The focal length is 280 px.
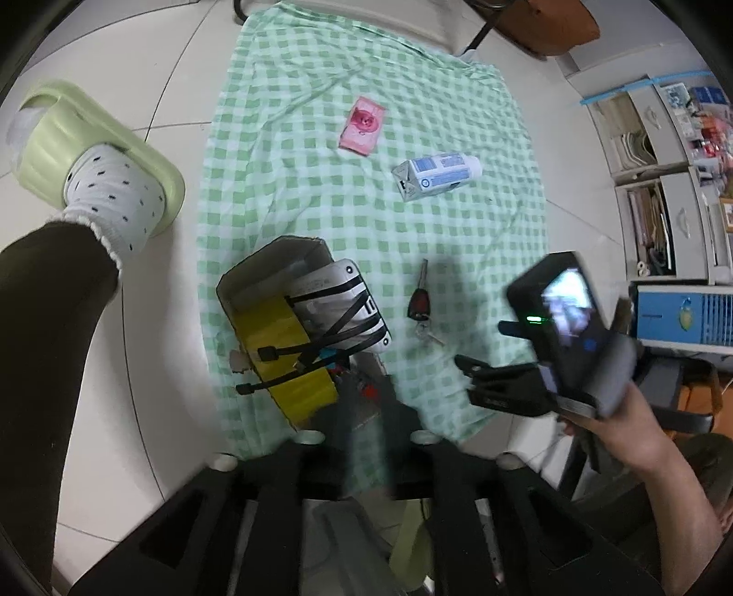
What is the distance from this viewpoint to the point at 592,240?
588 mm

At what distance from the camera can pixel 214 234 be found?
258 millimetres

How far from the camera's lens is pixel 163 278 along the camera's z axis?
0.239m

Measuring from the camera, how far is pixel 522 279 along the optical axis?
173mm

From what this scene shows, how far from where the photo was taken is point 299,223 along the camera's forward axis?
11.37 inches

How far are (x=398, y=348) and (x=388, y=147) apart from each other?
0.263 metres

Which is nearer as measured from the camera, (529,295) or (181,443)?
(529,295)

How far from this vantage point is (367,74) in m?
0.308

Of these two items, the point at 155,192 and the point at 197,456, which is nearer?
the point at 155,192

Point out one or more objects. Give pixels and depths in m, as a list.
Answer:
- pink packet (362, 126): 0.297 m
- cardboard box (275, 330): 0.193 m
- blue-and-white carton (435, 177): 0.304 m

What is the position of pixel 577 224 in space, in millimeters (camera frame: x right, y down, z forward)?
(541, -218, 546)

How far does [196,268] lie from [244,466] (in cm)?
24.7

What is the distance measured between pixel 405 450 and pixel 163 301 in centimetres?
28.1

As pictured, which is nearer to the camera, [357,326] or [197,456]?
[357,326]

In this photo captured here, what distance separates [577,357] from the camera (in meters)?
0.154

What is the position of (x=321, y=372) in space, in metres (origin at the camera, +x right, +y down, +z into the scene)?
(-0.033, 0.045, 0.199)

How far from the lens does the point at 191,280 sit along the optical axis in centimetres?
25.1

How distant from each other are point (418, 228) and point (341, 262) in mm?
210
